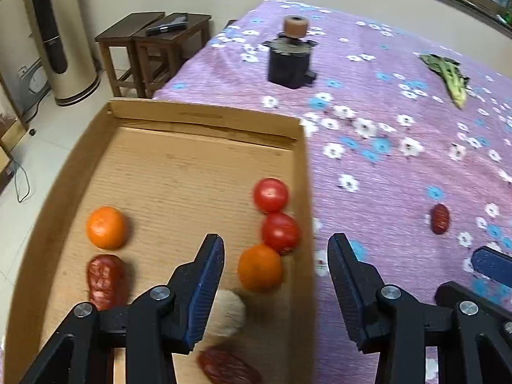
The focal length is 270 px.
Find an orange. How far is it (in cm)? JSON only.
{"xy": [260, 271], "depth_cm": 17.1}
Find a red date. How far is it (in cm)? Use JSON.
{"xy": [238, 379], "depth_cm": 12.5}
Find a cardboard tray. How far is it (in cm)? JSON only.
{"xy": [181, 168], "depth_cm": 24.2}
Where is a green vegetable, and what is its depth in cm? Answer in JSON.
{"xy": [444, 66], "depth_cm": 44.8}
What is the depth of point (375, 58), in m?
0.45
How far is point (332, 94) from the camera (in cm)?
35.4
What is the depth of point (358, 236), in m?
0.23
